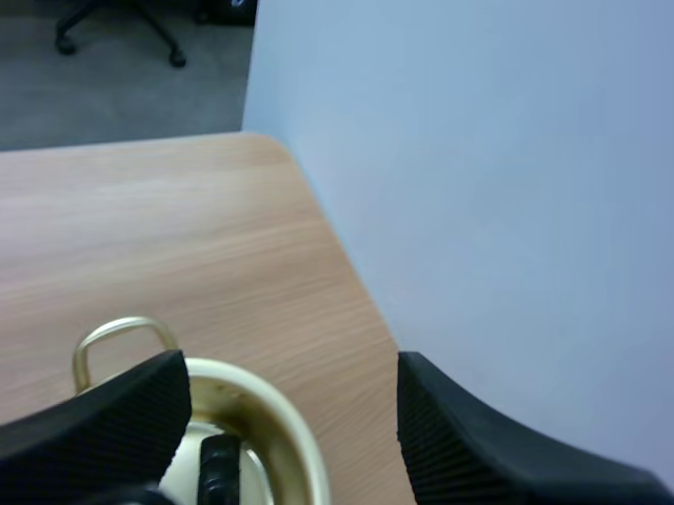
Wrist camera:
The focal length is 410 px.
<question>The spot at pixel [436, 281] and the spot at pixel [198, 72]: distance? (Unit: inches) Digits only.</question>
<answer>54.8</answer>
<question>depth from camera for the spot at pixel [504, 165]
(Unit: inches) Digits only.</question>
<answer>9.8</answer>
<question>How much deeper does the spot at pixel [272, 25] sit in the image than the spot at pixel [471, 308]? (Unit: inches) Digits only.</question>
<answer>7.7</answer>
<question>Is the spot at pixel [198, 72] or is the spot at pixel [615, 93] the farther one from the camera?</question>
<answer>spot at pixel [198, 72]</answer>
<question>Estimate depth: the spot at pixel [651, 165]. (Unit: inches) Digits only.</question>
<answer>6.9</answer>
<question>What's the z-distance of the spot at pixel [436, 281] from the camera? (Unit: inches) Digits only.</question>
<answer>13.4</answer>
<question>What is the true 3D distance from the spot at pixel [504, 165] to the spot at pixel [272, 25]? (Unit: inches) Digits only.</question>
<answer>15.4</answer>
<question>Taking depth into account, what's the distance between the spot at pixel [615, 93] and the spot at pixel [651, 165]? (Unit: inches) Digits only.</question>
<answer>1.4</answer>
